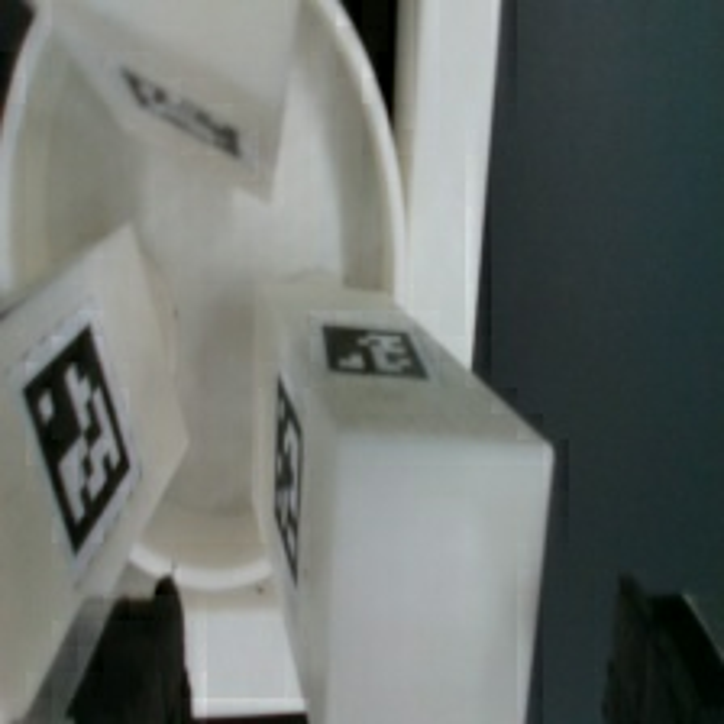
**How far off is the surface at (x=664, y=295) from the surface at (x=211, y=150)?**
~16.0 centimeters

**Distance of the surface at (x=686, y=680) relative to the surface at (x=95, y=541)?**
About 10.0 centimeters, straight-line.

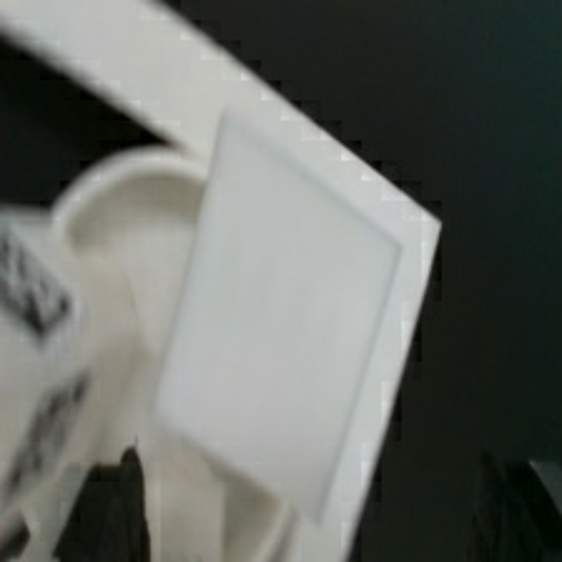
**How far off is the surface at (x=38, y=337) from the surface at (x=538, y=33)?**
~19.1 centimeters

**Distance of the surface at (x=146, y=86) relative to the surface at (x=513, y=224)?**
About 15.5 centimeters, straight-line.

